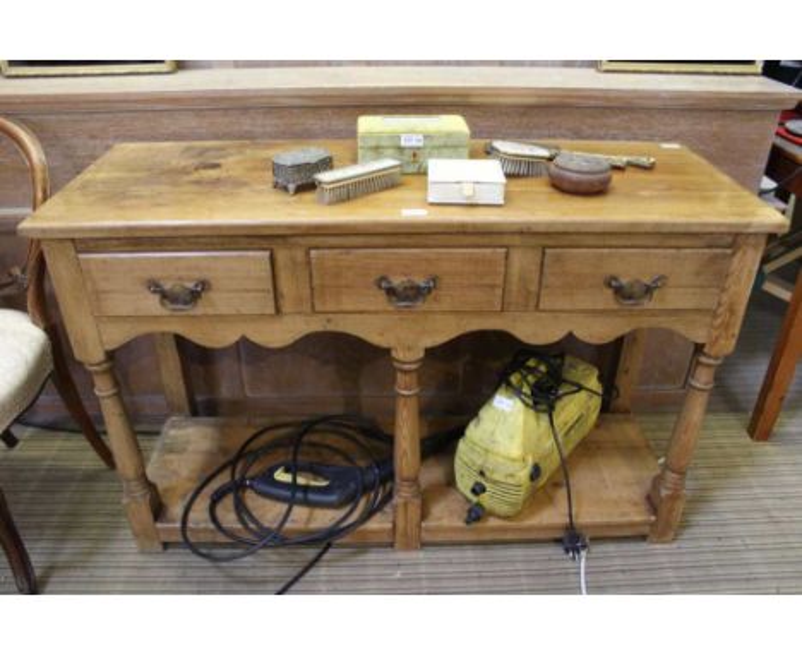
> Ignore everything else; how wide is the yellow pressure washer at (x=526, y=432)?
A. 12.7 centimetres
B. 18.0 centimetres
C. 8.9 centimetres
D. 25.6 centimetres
D
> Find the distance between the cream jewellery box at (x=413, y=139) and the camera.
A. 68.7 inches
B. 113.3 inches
A
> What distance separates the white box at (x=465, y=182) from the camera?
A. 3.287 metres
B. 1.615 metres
B
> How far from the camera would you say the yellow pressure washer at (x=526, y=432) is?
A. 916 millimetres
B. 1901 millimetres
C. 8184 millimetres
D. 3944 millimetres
B
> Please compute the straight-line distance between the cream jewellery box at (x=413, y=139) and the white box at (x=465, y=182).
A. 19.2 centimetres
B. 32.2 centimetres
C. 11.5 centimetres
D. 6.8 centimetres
A
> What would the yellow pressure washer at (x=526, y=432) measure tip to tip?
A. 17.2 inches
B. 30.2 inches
A
